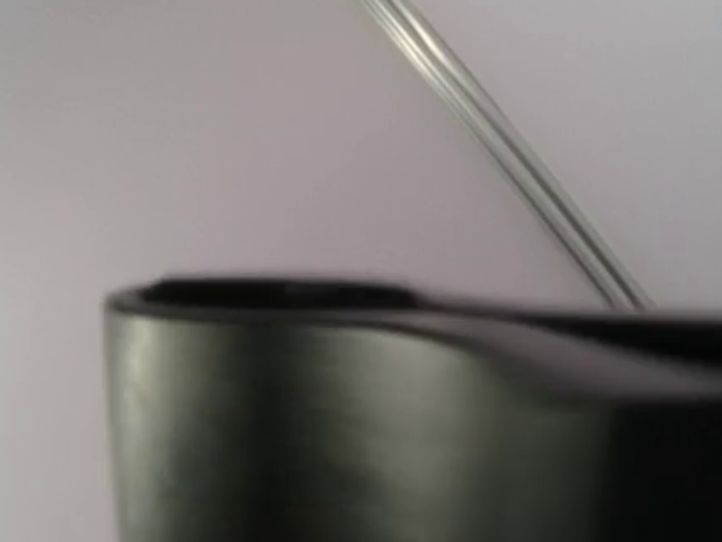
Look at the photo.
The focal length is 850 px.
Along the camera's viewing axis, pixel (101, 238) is 28.5 inches out.
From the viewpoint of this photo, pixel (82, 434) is 26.7 inches away.
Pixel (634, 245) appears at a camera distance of 32.3 inches.
